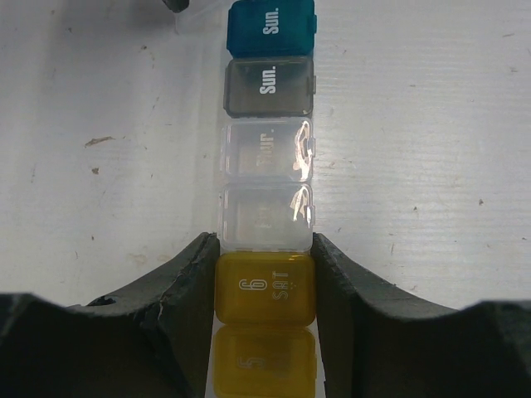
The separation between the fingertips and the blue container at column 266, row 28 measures 9.5 cm.
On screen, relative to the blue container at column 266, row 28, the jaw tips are lower.
